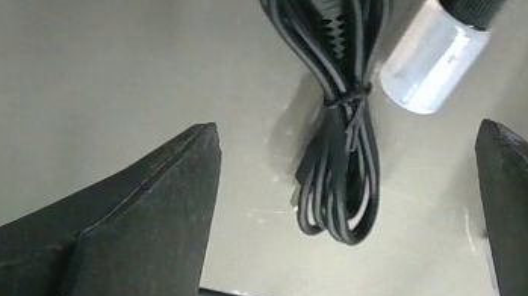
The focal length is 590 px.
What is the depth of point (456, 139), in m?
0.206
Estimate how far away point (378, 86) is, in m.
0.189
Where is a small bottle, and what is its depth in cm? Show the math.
Position in the image: (447, 37)
Edges: (424, 4), (485, 44)
Size in the image = √((485 - 424)² + (44 - 4)²) = 73 px
True size ≈ 2.1 cm
Depth = focal length · true size / size in the image = 590 · 2.1 / 73 = 17.0 cm
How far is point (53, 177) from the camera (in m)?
0.196
